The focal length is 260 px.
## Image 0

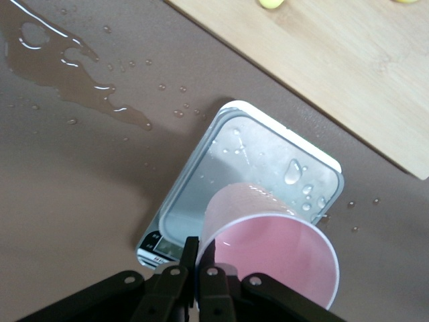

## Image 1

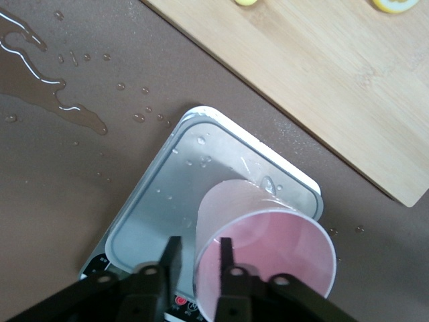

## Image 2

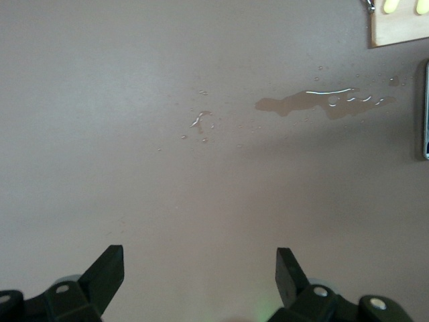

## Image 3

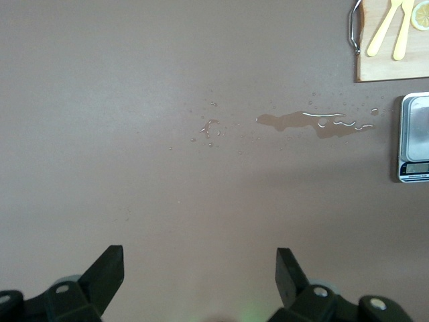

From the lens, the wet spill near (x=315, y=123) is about 0.603m away.
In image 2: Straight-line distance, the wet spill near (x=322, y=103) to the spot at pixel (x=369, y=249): 0.364m.
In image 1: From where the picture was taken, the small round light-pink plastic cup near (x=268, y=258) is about 0.194m away.
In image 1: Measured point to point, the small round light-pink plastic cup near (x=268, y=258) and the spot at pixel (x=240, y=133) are 0.097m apart.
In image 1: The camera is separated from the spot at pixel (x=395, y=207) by 0.276m.
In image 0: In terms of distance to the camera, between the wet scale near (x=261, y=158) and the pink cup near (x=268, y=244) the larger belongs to the wet scale.
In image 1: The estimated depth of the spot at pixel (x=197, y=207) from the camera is 0.207m.
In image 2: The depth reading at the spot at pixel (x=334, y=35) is 0.479m.
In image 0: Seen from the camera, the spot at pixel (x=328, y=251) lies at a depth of 0.141m.
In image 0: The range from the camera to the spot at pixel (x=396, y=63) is 0.244m.
